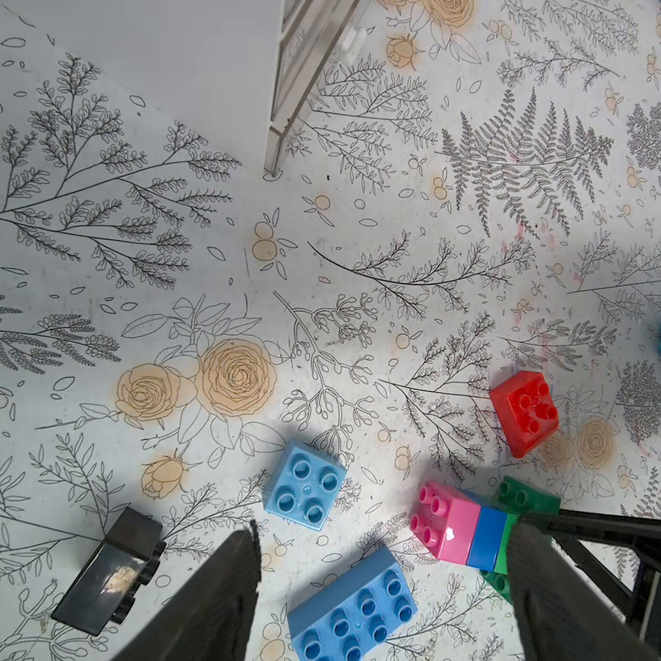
If the light blue long brick at 352,606 tows the black brick at 111,572 behind it, which way is the pair heading in the image, left or right? right
Reading the image from its top edge downward, does the light blue long brick at 352,606 come after the light blue square brick at 305,487? yes
Reading this photo left to right like a line of text, which comes first, the light blue square brick at 305,487 or the pink brick at 443,524? the light blue square brick
To move the pink brick at 443,524 onto the spot of the light blue square brick at 305,487 by the shortest path, which way does it go in the image, left or right? left
Reading the picture as a north-up map, is the light blue square brick at 305,487 further north than the light blue long brick at 352,606? yes
